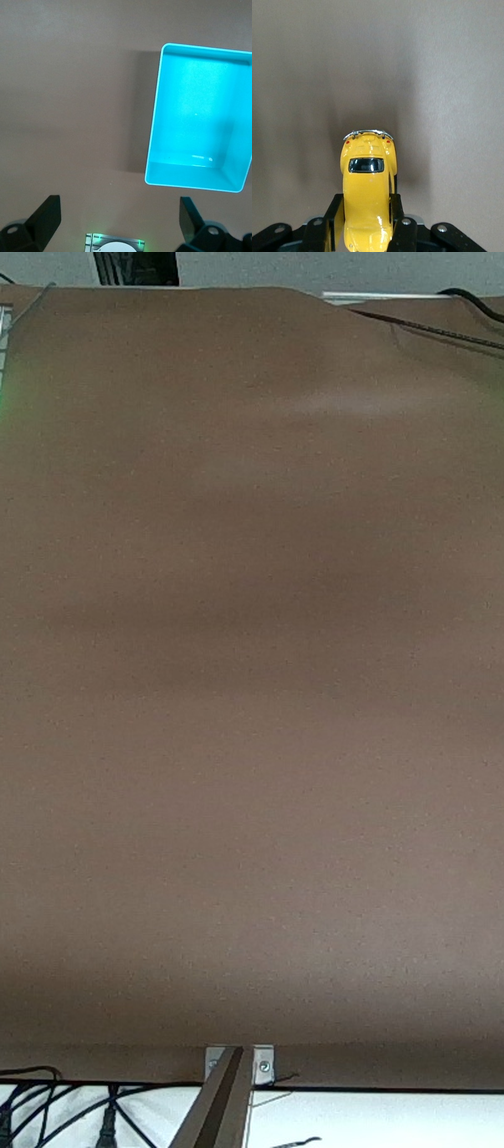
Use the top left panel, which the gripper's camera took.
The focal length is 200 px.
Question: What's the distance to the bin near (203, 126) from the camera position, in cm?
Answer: 54.0

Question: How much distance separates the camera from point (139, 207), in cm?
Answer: 63.2

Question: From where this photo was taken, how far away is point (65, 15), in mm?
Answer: 485

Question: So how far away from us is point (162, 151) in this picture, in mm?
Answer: 571

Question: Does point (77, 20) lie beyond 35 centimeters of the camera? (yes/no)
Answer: yes

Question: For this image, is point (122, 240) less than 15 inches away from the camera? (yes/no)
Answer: no

